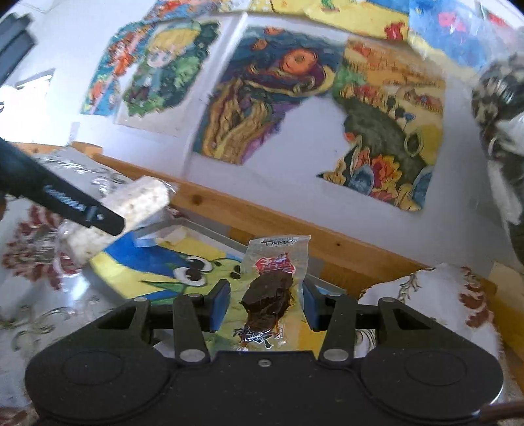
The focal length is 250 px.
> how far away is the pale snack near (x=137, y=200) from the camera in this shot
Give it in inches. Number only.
8.4
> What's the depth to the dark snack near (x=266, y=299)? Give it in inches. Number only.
5.1
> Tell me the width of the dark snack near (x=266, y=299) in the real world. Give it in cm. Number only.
2.5
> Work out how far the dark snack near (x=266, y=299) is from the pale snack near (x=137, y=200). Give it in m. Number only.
0.164
